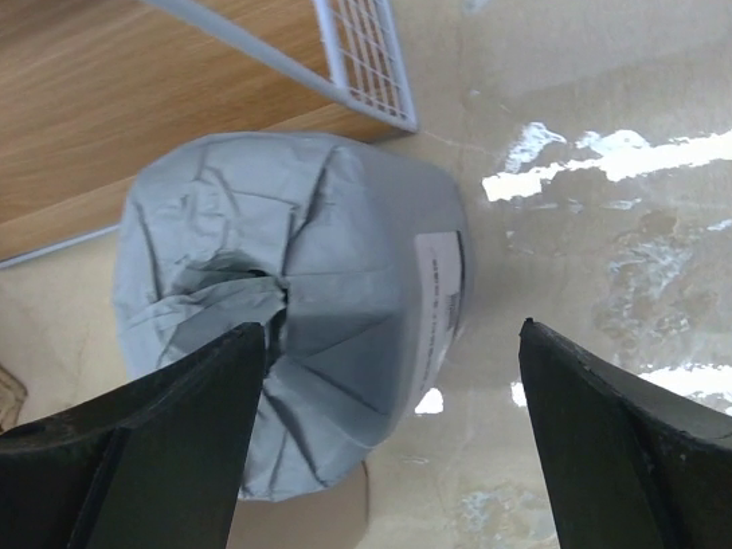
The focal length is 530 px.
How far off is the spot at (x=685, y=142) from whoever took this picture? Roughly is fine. It's about 8 inches away.
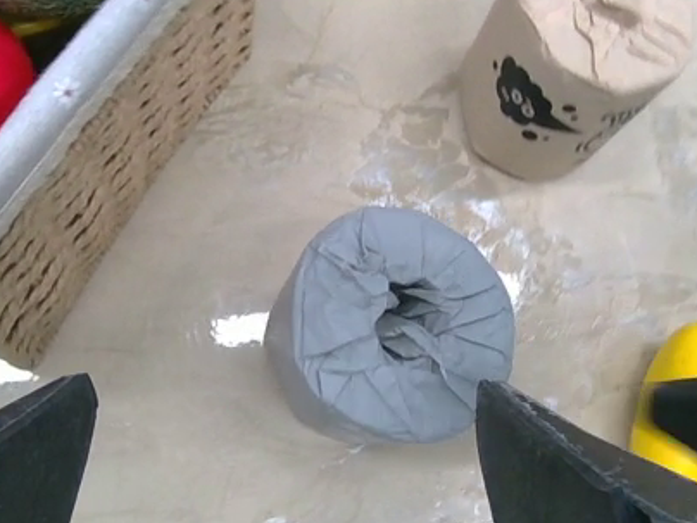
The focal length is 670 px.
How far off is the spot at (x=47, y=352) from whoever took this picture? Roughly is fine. It's about 15 inches away.
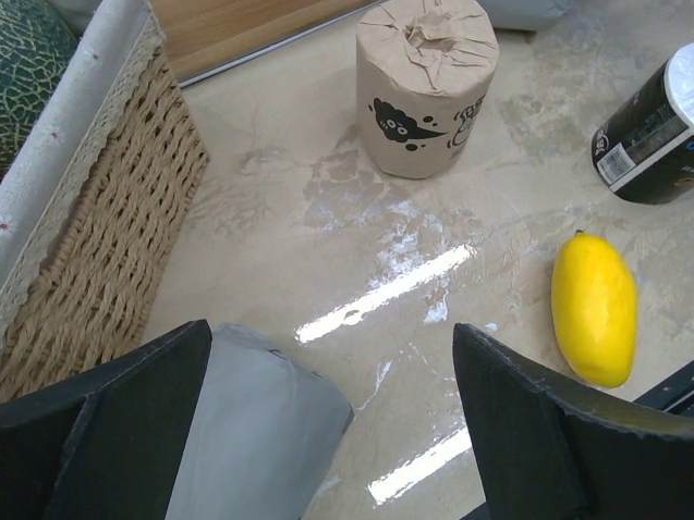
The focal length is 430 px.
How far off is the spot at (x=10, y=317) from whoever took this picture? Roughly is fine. It's about 8 inches away.
